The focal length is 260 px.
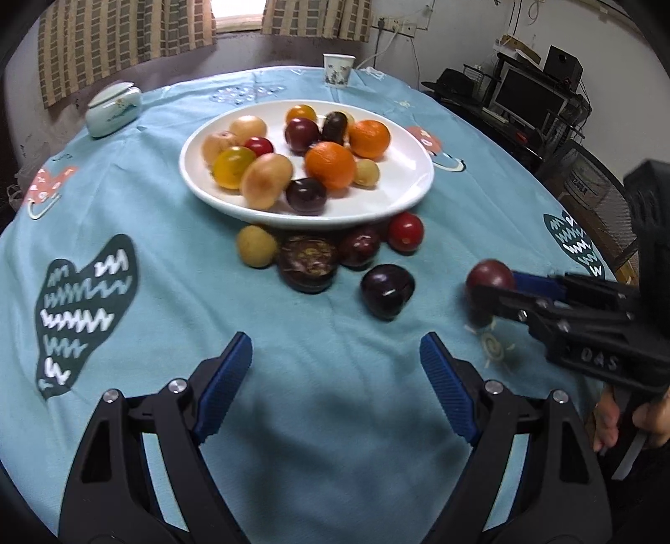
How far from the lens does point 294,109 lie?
0.27 meters

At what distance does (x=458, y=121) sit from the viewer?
413 millimetres

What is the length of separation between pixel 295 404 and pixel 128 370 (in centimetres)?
10.8

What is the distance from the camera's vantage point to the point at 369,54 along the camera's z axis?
3.066ft

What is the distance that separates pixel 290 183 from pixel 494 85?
1660 millimetres

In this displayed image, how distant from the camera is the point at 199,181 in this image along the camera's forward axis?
0.647ft

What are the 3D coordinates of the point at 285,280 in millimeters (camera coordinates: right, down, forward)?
(-33, 10, 168)

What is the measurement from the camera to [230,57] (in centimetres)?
77.1

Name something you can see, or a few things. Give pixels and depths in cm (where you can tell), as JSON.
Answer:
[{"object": "paper cup", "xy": [338, 70], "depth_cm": 45.4}, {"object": "white plate", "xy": [402, 197]}, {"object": "passion fruit", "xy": [308, 262], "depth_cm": 15.9}, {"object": "red tomato", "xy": [405, 231], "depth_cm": 18.4}, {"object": "lidded ceramic jar", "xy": [114, 109]}, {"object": "dark plum", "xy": [387, 289], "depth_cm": 14.6}]

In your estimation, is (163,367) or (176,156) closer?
(163,367)

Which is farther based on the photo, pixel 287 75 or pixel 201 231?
pixel 287 75

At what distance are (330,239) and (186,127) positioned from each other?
1.073 feet

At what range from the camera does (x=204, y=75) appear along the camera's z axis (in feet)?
2.58

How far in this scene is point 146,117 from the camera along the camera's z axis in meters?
0.34

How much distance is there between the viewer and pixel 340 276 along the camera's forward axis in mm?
177

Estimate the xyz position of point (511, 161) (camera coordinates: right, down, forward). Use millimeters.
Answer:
(332, -196, 370)

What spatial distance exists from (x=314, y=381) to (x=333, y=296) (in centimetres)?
5.7

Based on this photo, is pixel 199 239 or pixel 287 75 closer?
pixel 199 239
